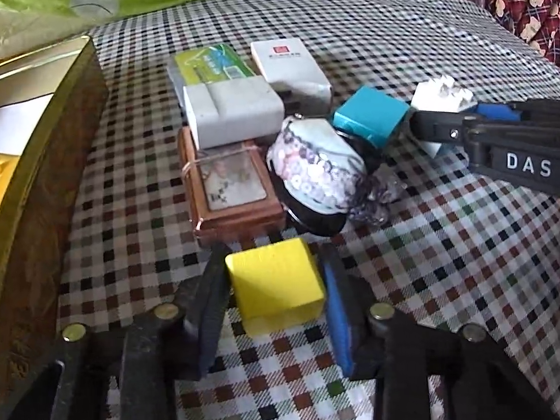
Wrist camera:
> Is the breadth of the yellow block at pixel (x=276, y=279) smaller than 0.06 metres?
yes
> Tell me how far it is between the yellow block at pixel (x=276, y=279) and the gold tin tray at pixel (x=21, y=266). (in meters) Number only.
0.106
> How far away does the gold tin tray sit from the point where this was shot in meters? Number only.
0.094
